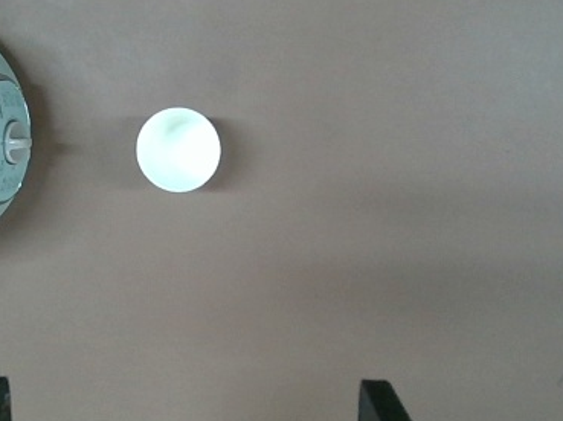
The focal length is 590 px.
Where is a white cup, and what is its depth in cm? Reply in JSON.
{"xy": [177, 147], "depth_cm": 55.4}
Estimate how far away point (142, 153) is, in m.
0.547
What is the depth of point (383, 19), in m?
0.599
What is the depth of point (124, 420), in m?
0.669
